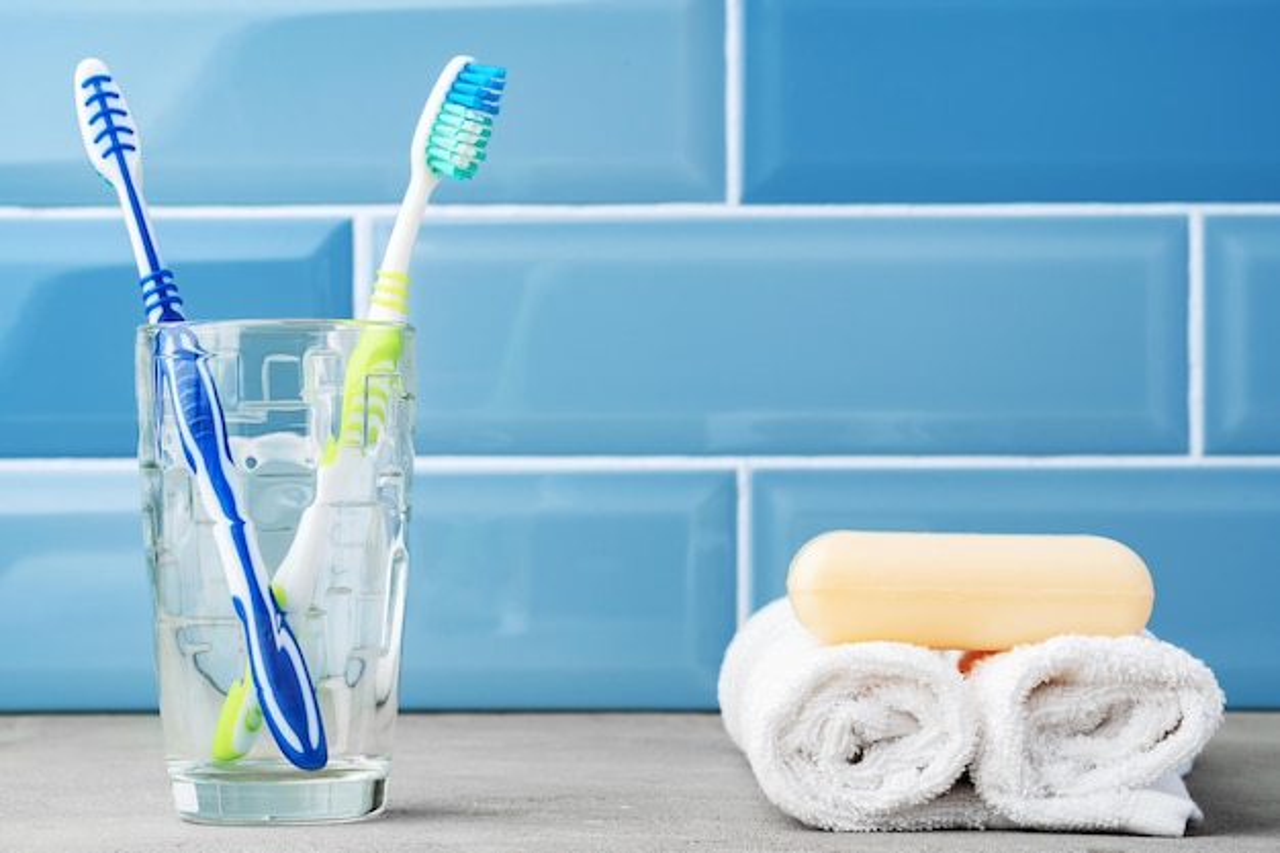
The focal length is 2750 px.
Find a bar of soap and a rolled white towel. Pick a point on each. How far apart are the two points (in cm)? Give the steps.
Bar of soap: pixel (968, 588), depth ≈ 70.3 cm
Rolled white towel: pixel (849, 727), depth ≈ 68.4 cm
Difference across the image ≈ 4.6 cm
Depth difference = 70.3 − 68.4 = 1.9 cm
Total distance = √(difference across the image² + depth difference²) = √(4.6² + 1.9²) = 5.0 cm
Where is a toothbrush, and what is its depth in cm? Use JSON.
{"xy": [205, 426], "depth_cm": 67.4}
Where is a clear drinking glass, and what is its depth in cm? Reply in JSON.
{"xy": [295, 545], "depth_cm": 67.8}
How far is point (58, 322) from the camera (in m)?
0.959
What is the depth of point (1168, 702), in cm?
68.6
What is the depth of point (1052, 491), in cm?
95.3
